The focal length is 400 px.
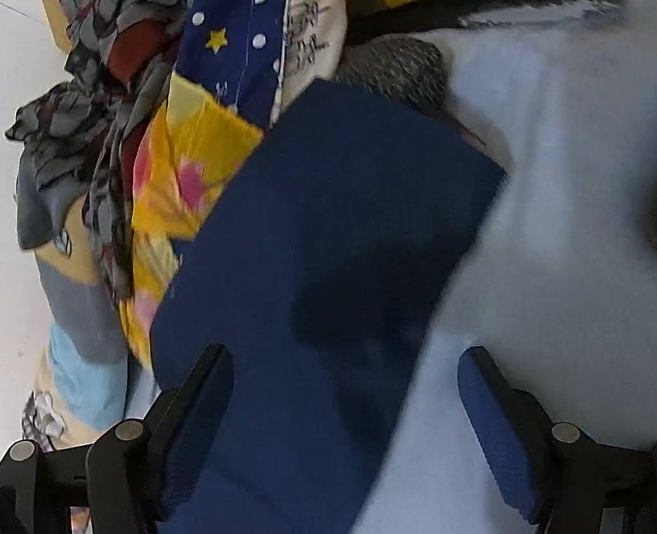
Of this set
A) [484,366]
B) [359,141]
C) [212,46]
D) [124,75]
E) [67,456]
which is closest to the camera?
[67,456]

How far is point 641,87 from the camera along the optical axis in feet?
0.259

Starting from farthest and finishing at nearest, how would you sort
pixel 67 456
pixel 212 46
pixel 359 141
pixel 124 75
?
pixel 124 75 → pixel 212 46 → pixel 359 141 → pixel 67 456

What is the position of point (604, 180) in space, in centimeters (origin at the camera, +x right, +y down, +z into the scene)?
(7.3, -2.2, 8.6)

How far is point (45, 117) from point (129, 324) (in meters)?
0.248

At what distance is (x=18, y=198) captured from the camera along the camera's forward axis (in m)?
0.321

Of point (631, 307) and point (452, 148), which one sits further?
point (452, 148)

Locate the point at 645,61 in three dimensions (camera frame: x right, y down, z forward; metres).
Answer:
(0.094, -0.060, 0.078)

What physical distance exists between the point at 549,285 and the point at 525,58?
3.36 inches

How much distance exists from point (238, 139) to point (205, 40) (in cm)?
6.1

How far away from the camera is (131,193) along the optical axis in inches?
8.15

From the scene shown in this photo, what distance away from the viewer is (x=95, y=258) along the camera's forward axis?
36.1 cm

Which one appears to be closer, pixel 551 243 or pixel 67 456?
pixel 67 456

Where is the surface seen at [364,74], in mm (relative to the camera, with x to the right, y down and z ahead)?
(15, -79, 152)

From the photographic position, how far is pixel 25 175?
321mm

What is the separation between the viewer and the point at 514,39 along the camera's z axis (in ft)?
0.411

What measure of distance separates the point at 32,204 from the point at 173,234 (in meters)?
0.267

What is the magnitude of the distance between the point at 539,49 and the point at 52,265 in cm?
48.8

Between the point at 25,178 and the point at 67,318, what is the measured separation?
182 millimetres

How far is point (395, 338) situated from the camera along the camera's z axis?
0.127 m

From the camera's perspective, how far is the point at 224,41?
0.554 ft

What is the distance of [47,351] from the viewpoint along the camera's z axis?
535 mm

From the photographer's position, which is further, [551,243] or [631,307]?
[551,243]
